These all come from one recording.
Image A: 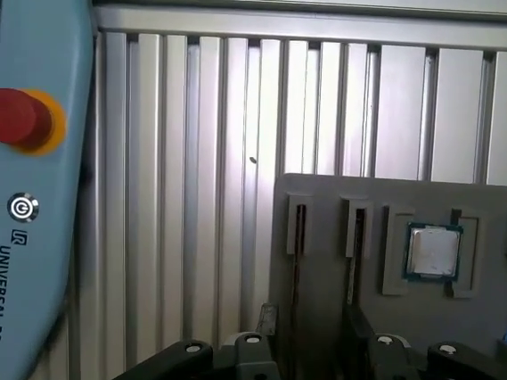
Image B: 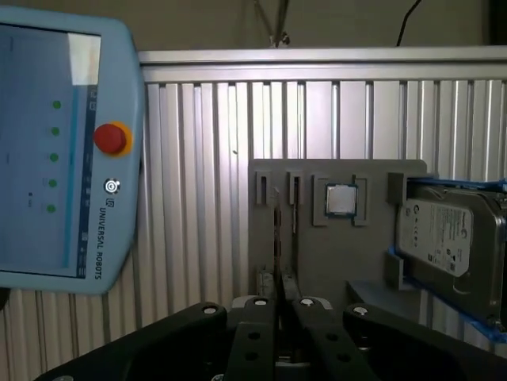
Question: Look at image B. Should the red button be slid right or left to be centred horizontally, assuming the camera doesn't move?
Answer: right

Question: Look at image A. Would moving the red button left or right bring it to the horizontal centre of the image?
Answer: right

